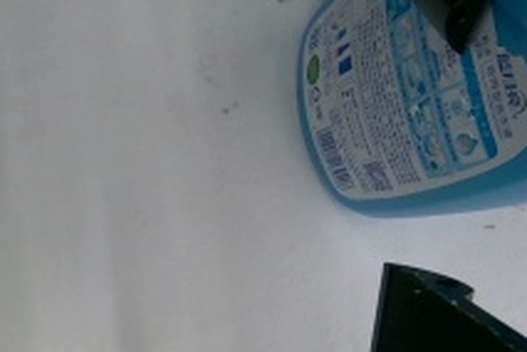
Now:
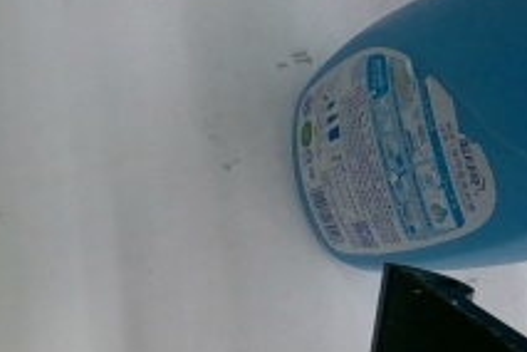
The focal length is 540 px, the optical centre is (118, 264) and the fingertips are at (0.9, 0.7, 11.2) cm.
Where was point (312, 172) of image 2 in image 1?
[320, 111]
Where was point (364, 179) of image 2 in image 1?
[380, 114]
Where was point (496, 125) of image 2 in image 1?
out of view
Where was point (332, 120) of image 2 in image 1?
[343, 50]
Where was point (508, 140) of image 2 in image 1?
out of view
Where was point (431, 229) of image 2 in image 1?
[457, 163]
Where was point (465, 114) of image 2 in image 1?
[507, 23]
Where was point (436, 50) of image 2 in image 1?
out of view
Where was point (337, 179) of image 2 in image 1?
[348, 117]
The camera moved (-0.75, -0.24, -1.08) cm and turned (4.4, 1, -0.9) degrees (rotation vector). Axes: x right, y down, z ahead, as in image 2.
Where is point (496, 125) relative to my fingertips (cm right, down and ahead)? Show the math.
Match in image 1: out of view, so can't triangulate
Depth by eye ≈ 13.3 cm
Right of the camera = (x - centre x) * depth / focal length = (496 - 118) * 13.3 / 540 = 9.3 cm
Down from the camera = (y - centre y) * depth / focal length = (125 - 264) * 13.3 / 540 = -3.4 cm
From the fingertips = (right, down, depth) - fingertips = (9.3, -3.4, 13.3) - (0.9, 0.7, 11.2) = (8.4, -4.1, 2.1) cm
Between the fingers? no
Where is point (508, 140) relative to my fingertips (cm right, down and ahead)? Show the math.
Match in image 1: out of view, so can't triangulate
Depth by eye ≈ 13.1 cm
Right of the camera ≈ 9.6 cm
Down from the camera ≈ -3.1 cm
From the fingertips = (right, down, depth) - fingertips = (9.6, -3.1, 13.1) - (0.9, 0.7, 11.2) = (8.7, -3.8, 1.9) cm
Between the fingers? no
